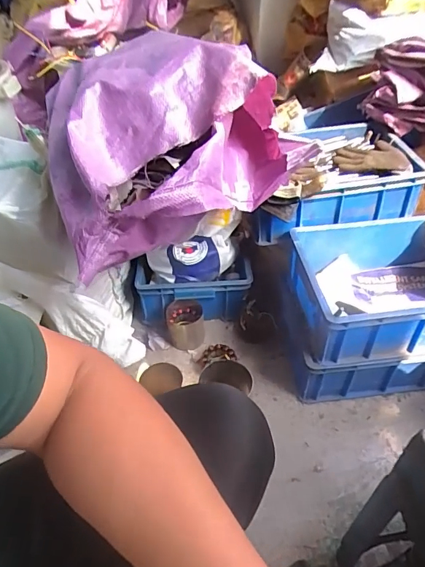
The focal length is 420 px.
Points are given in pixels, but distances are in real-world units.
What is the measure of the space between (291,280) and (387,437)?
0.394 m

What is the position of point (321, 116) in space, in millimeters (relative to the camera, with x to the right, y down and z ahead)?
(350, -535, 1342)

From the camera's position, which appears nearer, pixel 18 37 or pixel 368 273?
pixel 368 273

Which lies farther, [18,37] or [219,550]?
[18,37]

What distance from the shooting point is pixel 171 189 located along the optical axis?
52.4 centimetres

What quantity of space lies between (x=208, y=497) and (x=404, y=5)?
1.332m

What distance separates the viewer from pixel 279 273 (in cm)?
98.0

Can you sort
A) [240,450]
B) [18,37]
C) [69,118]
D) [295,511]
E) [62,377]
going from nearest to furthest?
[62,377], [240,450], [69,118], [295,511], [18,37]

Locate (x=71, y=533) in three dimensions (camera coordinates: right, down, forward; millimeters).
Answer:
(-138, 244, 408)

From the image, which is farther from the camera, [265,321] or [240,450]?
[265,321]

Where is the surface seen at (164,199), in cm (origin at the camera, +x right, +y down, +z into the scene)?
(-5.9, -10.4, 51.7)

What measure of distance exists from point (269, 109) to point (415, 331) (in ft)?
1.657

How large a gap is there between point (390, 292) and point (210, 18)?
1.204 m

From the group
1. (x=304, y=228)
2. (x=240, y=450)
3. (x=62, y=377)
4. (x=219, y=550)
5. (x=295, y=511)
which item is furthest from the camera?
(x=304, y=228)

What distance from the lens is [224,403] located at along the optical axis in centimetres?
44.4

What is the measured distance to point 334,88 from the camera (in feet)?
4.244

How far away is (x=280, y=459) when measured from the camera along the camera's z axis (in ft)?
2.839

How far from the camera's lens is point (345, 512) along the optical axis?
2.590 feet

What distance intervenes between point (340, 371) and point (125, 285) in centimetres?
58.2

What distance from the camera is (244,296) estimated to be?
105.7 centimetres

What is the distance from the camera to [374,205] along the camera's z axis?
95.7 cm

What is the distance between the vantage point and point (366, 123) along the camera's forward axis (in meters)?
1.082

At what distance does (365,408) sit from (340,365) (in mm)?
163
